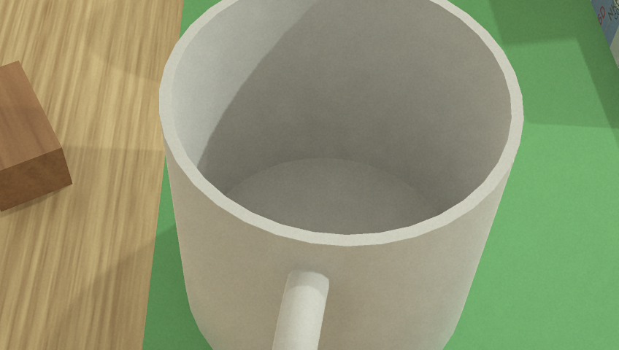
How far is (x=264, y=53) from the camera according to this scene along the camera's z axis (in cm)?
27.4

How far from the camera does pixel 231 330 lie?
0.849 feet

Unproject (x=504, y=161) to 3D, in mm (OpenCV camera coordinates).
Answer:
(47, -3, 221)

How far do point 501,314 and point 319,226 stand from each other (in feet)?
0.214

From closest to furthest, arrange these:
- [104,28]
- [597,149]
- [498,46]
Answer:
[498,46] < [597,149] < [104,28]

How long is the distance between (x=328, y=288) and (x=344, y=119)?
9.7 cm

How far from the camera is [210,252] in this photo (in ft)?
0.764

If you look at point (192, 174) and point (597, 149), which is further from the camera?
point (597, 149)

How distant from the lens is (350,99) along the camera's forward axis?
0.978 feet

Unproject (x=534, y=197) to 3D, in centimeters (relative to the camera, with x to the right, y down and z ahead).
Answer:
(7.8, 0.8, 32.1)

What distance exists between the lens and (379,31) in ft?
0.891

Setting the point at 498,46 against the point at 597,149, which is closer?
the point at 498,46

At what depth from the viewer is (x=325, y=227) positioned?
0.306 meters

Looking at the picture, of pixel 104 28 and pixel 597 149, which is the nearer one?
pixel 597 149

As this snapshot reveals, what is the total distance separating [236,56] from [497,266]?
11.1 centimetres

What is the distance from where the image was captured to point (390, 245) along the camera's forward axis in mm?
207

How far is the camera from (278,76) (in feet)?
0.936

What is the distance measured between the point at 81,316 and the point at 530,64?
0.193 m

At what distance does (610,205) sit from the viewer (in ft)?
1.050

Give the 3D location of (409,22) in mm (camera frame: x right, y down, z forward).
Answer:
(29, -43, 264)

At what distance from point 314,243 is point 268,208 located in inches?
4.16

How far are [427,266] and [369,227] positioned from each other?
0.279 ft

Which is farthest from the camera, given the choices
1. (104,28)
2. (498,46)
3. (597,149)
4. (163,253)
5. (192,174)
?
(104,28)
